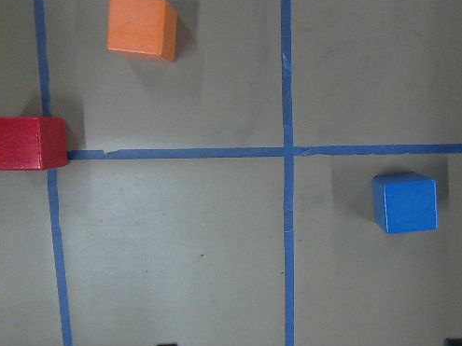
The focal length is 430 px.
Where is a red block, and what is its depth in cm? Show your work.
Position in the image: (22, 143)
Edges: (26, 118), (28, 170)
Span in the image = sqrt((28 - 26)**2 + (170 - 118)**2) = 52 px
Real span ~ 4.7 cm
Distance = focal length * real span / span in the image = 430 * 4.7 / 52 = 38.9 cm
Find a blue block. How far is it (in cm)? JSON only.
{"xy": [406, 208], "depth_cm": 40.3}
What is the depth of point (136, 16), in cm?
37.7
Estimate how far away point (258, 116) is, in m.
0.439
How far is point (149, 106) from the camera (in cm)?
43.8
